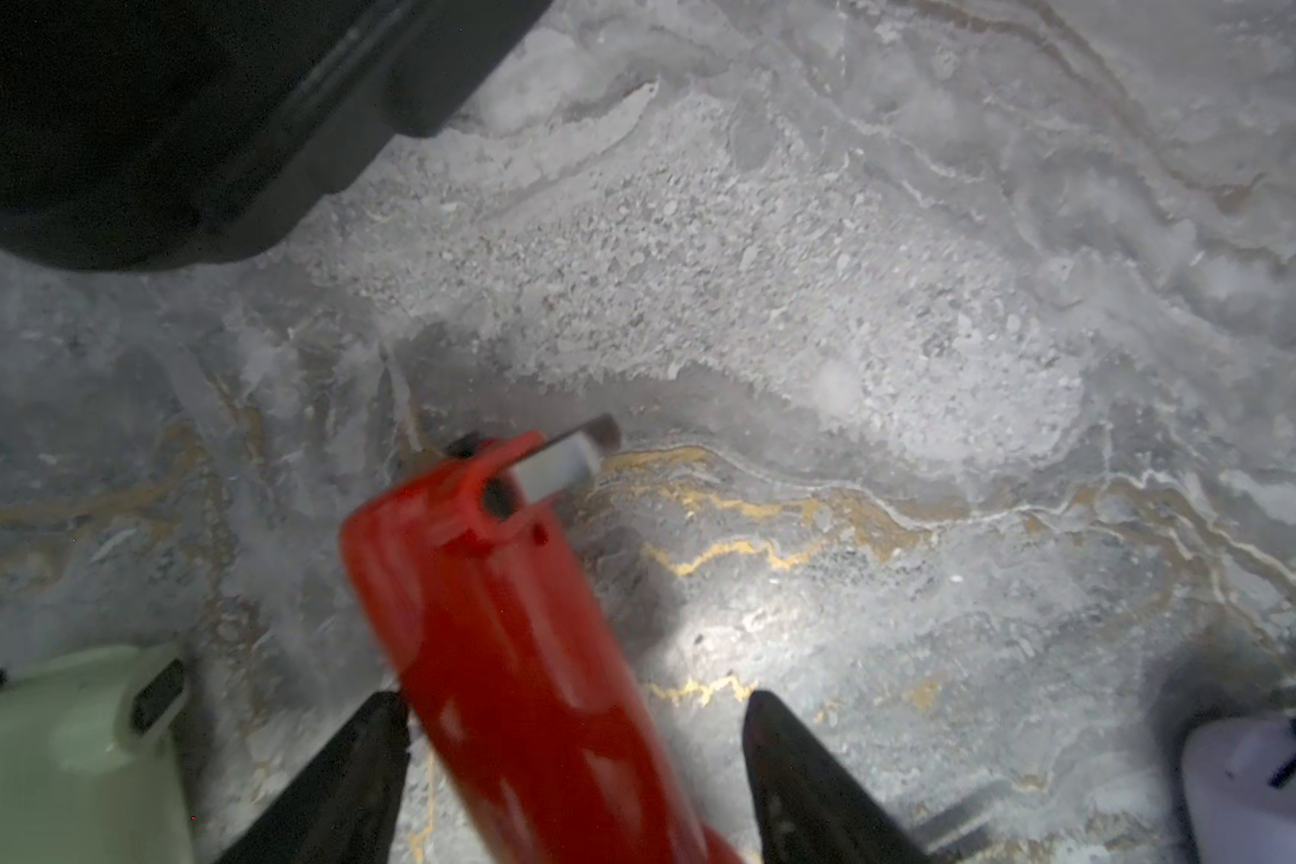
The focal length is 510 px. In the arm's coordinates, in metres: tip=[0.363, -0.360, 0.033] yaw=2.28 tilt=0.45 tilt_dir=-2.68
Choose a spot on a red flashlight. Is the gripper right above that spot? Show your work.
Red flashlight: pixel (527, 672)
Where the gripper would land: (576, 722)
Offset right in the picture ≈ -0.010 m
Offset up in the picture ≈ 0.018 m
Picture right, in the arm's axes = (cos(yaw), sin(yaw)) = (cos(2.28), sin(2.28)) = (-0.651, 0.759)
Picture up, in the arm's axes = (-sin(yaw), cos(yaw)) = (-0.759, -0.651)
Move = offset right * picture right + offset up * picture up = -0.010 * (-0.651, 0.759) + 0.018 * (-0.759, -0.651) = (-0.007, -0.019) m
New position = tip + move = (0.363, -0.360) + (-0.007, -0.019) = (0.356, -0.379) m
Length of the move = sqrt((-0.007)^2 + (-0.019)^2) = 0.02025 m
Lined up (within 0.02 m)? 0.02025 >= 0.02, so no
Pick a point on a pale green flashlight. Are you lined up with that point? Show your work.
Pale green flashlight: pixel (12, 778)
Where the gripper would land: (576, 722)
Offset right in the picture ≈ -0.087 m
Offset up in the picture ≈ 0.003 m
Picture right, in the arm's axes = (cos(yaw), sin(yaw)) = (cos(2.28), sin(2.28)) = (-0.651, 0.759)
Picture up, in the arm's axes = (-sin(yaw), cos(yaw)) = (-0.759, -0.651)
Move = offset right * picture right + offset up * picture up = -0.087 * (-0.651, 0.759) + 0.003 * (-0.759, -0.651) = (0.054, -0.068) m
New position = tip + move = (0.363, -0.360) + (0.054, -0.068) = (0.417, -0.428) m
Length of the move = sqrt(0.054^2 + (-0.068)^2) = 0.087 m
Lined up (within 0.02 m)? 0.087 >= 0.02, so no
